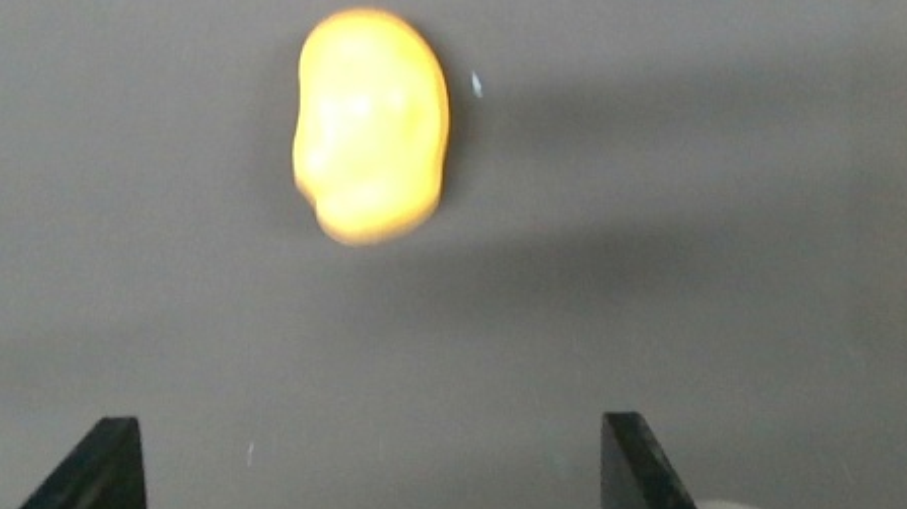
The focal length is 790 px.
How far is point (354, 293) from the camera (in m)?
0.383
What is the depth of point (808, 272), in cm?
37.9
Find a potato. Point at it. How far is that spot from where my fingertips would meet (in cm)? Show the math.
Where the fingertips would meet: at (375, 466), depth ≈ 16.4 cm
Potato: at (370, 153), depth ≈ 31.5 cm
Forward = object depth - fingertip depth = 31.5 - 16.4 = 15.1 cm
Right of the fingertips ≈ -1.1 cm
Down from the fingertips ≈ -6.9 cm
Distance = √(forward² + right² + down²) = √(15.1² + (-1.1)² + (-6.9)²) = 16.6 cm
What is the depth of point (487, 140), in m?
0.364
